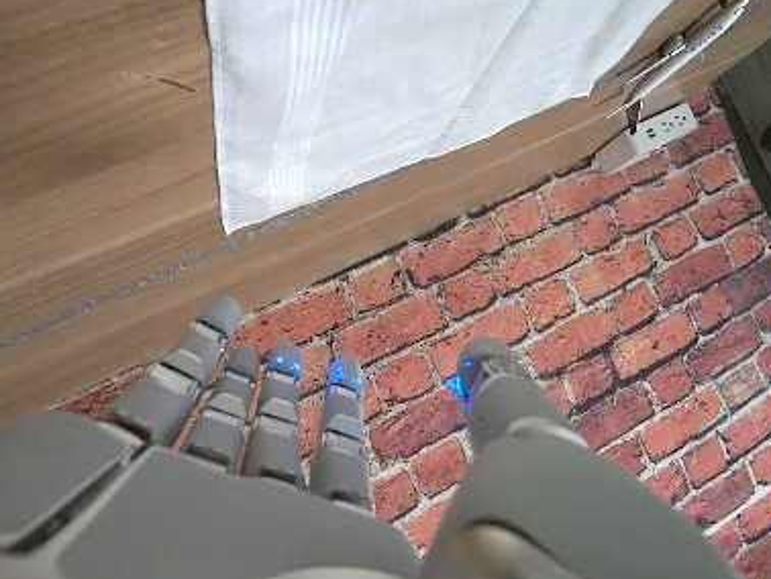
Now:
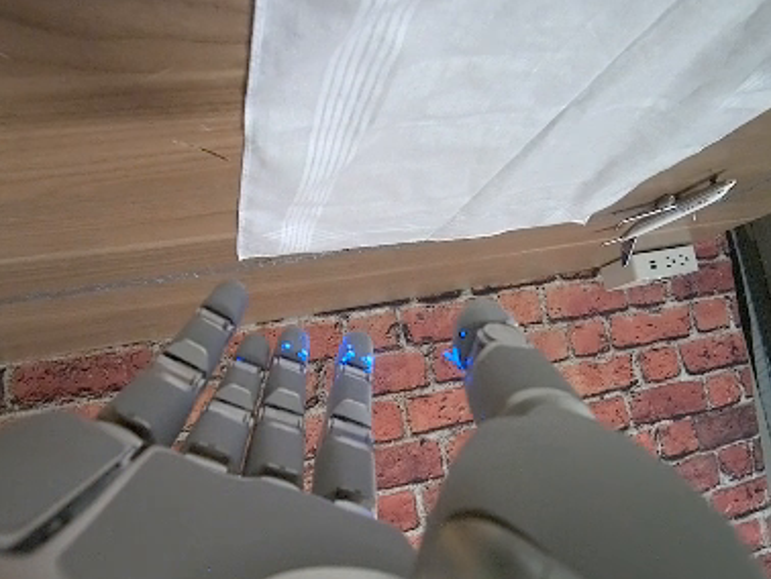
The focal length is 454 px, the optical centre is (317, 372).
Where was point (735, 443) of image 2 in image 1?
[769, 297]
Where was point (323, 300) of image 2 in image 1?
[317, 267]
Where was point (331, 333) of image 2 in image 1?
[333, 300]
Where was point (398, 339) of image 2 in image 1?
[405, 286]
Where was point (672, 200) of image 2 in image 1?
[679, 41]
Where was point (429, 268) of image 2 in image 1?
[421, 199]
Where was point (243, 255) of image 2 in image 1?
[231, 228]
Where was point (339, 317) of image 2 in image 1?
[338, 280]
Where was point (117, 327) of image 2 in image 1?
[108, 353]
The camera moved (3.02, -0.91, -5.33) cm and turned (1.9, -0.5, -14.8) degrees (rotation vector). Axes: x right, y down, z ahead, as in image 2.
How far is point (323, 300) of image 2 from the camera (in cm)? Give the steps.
In image 1: (317, 267)
Lens distortion: small, but non-square pixels can throw off triangulation
Depth ≈ 66.0 cm
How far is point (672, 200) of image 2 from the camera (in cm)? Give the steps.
In image 1: (679, 41)
Lens distortion: small, but non-square pixels can throw off triangulation
Depth ≈ 51.9 cm
